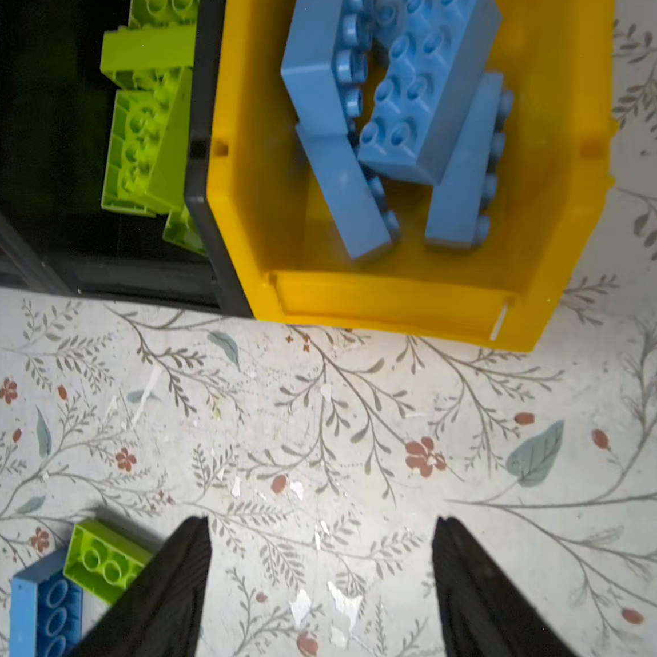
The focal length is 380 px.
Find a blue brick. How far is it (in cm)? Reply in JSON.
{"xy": [439, 54], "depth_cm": 14.0}
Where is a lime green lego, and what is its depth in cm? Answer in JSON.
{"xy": [103, 564], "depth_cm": 22.8}
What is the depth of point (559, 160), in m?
0.113
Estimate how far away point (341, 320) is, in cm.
16.8
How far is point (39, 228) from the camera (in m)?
0.191
